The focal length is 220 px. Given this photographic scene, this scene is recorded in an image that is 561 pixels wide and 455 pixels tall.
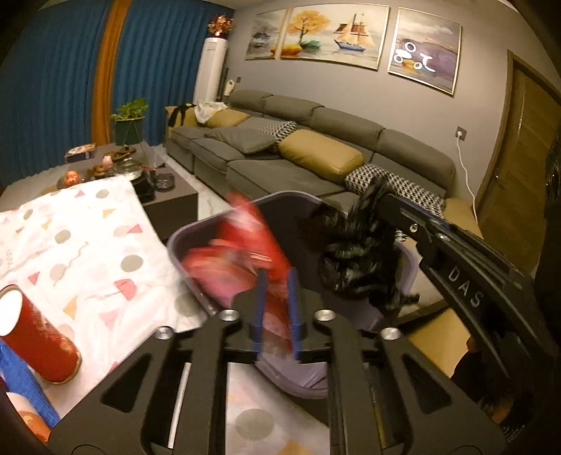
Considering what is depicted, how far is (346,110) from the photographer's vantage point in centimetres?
169.0

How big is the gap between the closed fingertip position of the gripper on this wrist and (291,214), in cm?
22.5

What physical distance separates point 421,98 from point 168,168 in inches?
74.86

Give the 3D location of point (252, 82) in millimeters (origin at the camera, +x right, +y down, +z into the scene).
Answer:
(-343, -1866, 2372)

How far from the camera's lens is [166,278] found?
0.219 m

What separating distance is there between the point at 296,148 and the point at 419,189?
940 mm

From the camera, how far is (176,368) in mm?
60

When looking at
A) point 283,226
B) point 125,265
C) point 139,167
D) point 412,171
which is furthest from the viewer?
point 412,171

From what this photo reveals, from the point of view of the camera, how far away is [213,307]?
0.151 metres

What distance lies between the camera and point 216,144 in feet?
5.339

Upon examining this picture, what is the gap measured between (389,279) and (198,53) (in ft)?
11.785

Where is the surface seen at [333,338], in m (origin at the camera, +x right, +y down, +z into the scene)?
(0.020, 0.041, 0.067)

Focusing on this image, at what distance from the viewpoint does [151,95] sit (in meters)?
2.199

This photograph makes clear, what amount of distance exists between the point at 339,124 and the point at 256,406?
1826mm

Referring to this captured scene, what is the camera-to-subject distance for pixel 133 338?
14.7 centimetres

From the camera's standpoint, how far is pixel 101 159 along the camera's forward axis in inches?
37.10

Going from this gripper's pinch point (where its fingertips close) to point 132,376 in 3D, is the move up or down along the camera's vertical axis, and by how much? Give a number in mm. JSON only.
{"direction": "down", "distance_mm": 18}

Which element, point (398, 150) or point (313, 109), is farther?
point (313, 109)

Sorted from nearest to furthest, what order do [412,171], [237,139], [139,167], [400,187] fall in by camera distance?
[139,167] → [400,187] → [412,171] → [237,139]

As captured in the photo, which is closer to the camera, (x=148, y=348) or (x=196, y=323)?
(x=148, y=348)

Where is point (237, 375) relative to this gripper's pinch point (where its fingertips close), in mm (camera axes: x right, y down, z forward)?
(-36, 98, 19)

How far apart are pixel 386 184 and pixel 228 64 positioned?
138.18 inches

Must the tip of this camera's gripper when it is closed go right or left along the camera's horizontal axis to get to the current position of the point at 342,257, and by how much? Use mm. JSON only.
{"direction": "right", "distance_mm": 46}

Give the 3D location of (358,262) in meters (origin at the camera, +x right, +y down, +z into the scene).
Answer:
(0.058, 0.028, 0.145)

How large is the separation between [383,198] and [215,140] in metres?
1.823

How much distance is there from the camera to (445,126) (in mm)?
1150

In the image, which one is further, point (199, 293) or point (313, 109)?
point (313, 109)
